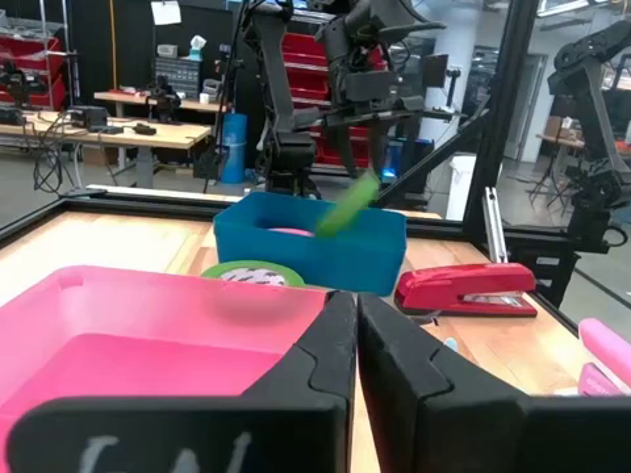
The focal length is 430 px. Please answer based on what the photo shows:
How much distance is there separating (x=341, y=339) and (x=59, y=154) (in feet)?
7.58

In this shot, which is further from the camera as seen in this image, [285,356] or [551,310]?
[551,310]

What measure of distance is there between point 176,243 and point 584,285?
3.02 m

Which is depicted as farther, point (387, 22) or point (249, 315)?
point (387, 22)

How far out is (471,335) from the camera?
1.557 feet

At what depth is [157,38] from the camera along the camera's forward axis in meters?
3.80

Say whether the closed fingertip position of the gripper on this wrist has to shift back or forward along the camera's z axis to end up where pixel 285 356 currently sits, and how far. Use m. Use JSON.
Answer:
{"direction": "back", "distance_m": 0.039}

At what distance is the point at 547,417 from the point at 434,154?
75.6cm

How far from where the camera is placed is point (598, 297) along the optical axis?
2.70 metres

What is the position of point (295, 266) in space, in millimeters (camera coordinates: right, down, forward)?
(-26, 38, 543)

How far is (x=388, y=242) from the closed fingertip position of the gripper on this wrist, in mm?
564

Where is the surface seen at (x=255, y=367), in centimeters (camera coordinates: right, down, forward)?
(-5.3, 11.6, 37.7)

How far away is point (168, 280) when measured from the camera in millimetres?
393

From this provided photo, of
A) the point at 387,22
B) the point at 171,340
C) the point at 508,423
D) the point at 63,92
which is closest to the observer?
the point at 508,423

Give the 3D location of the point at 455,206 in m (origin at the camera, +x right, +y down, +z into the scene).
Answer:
(0.320, -0.068, 0.974)

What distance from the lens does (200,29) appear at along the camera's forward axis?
391.7 cm

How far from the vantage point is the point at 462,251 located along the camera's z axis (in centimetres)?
73.9

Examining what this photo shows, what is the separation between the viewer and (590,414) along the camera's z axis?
0.110 feet

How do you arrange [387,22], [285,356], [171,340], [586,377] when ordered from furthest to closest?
[387,22] → [171,340] → [586,377] → [285,356]

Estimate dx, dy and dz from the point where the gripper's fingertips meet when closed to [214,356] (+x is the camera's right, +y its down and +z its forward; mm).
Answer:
(-103, 90, 278)

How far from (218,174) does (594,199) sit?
2.93 metres

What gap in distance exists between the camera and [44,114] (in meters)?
2.15

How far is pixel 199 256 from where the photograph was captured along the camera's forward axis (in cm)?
60.7

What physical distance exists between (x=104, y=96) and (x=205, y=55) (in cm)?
102.8

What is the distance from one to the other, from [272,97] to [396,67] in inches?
8.69

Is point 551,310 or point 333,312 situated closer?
point 333,312

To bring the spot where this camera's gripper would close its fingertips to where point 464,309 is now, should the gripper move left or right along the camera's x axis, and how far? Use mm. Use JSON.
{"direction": "right", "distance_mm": 168}
